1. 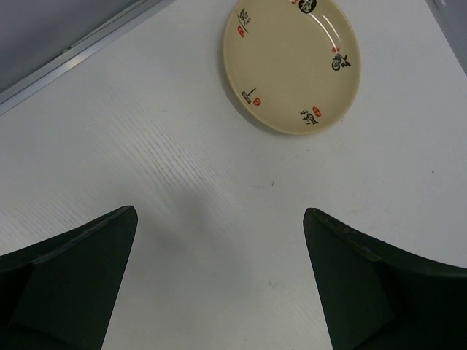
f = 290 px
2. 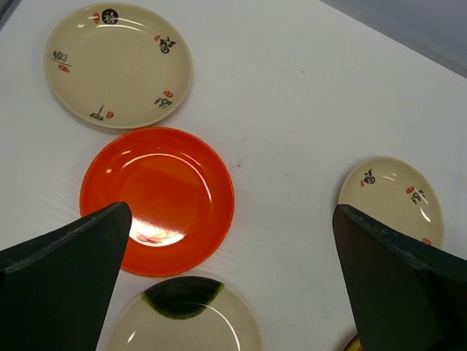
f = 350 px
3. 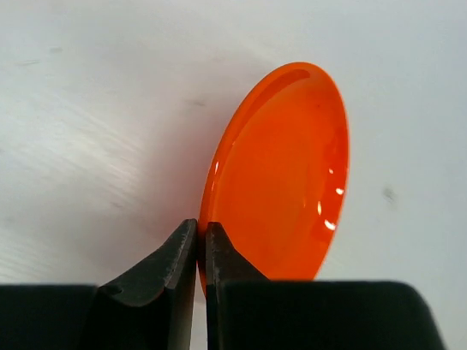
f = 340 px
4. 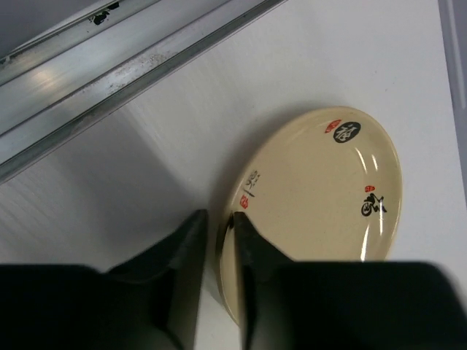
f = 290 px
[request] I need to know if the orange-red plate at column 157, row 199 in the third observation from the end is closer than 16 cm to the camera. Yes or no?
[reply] No.
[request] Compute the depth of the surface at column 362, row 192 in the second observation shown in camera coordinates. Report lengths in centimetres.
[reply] 42.5 cm.
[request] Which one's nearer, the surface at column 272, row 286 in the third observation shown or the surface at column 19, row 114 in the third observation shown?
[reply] The surface at column 272, row 286 in the third observation shown.
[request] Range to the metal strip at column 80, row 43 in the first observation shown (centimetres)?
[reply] 24.8 cm.
